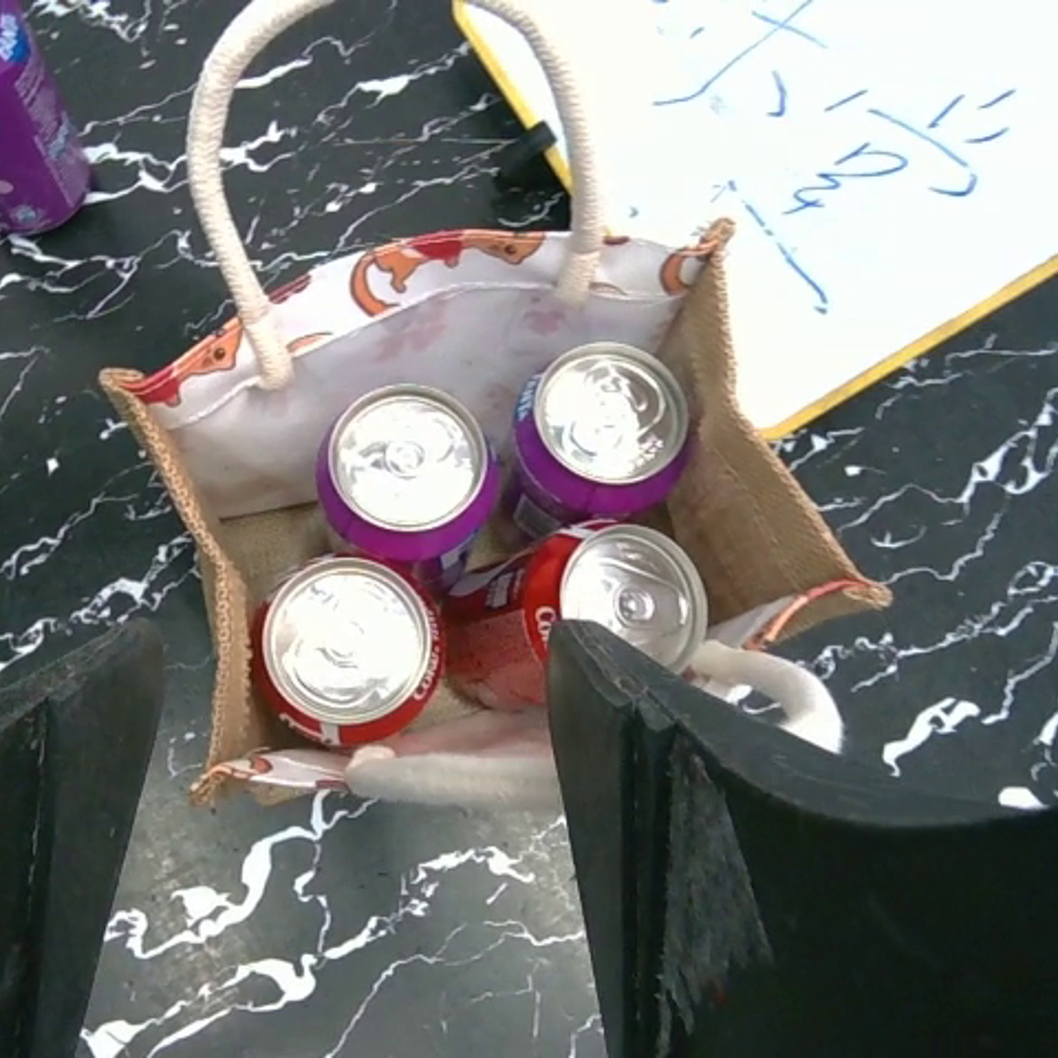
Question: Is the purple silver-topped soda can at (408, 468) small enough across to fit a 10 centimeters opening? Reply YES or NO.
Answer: YES

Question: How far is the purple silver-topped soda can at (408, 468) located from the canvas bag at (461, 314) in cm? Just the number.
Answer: 6.8

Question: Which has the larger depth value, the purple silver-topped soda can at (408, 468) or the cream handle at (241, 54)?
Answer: purple silver-topped soda can

